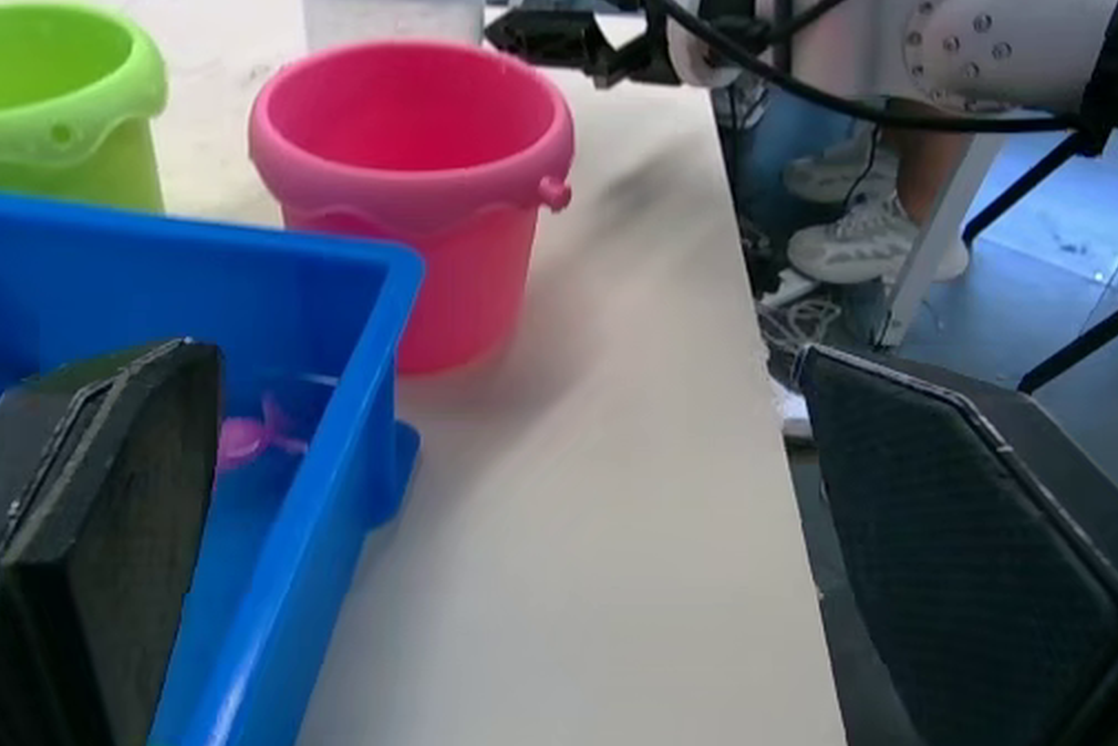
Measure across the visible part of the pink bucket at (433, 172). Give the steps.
Actual size: about 12.6 cm
Edges: (336, 49), (523, 285)
Apparent size = sqrt((523 - 336)^2 + (285 - 49)^2) = 301 px
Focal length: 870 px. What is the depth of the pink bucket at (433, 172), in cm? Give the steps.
Depth = focal length * actual size / apparent size = 870 * 12.6 / 301 = 36.4 cm
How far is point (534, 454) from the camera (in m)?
0.330
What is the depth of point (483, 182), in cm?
29.2
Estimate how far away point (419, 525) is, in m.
0.303
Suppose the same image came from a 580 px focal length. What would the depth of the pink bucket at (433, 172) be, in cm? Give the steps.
Depth = focal length * actual size / apparent size = 580 * 12.6 / 301 = 24.3 cm
